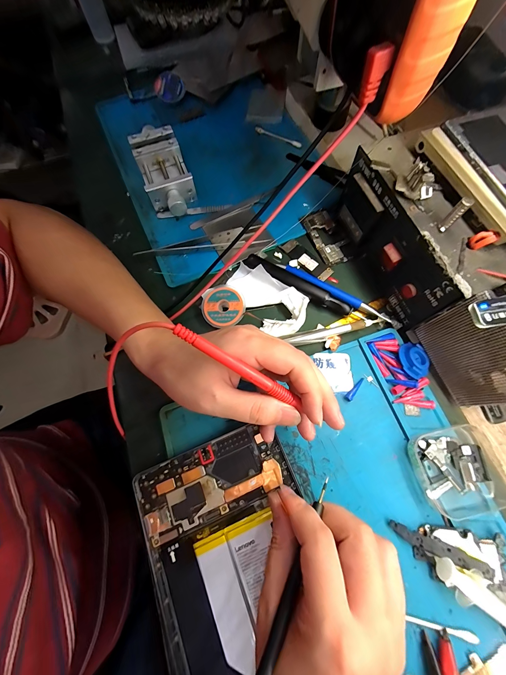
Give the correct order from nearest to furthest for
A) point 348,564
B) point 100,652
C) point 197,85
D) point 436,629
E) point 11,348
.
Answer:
point 348,564 < point 436,629 < point 100,652 < point 197,85 < point 11,348

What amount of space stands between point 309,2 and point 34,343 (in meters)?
1.247

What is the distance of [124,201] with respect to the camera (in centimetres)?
89.2

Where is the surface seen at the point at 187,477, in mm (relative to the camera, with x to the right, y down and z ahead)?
(-56, 119, 216)

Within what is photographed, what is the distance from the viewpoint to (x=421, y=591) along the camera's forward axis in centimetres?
19.1

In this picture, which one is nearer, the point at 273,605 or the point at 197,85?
the point at 273,605

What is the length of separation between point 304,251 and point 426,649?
0.347m

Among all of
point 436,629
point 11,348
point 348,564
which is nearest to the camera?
point 348,564

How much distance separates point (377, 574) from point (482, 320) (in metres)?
0.168

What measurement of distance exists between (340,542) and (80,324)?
123.1 centimetres

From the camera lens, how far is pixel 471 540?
19.4 cm

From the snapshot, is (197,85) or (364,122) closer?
(364,122)

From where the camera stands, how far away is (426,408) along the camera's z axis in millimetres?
232

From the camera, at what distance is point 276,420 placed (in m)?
0.175

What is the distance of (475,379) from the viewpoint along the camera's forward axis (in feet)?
0.687

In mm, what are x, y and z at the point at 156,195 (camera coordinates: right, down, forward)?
(-112, -165, 294)

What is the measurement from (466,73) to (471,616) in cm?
55.4

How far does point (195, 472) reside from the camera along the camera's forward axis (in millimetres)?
217

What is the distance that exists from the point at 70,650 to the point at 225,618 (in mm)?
180

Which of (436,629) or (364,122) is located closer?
(436,629)

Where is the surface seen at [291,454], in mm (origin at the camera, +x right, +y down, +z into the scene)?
(35, 104, 226)

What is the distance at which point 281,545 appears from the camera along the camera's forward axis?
0.558ft

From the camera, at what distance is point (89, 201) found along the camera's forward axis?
0.828 m
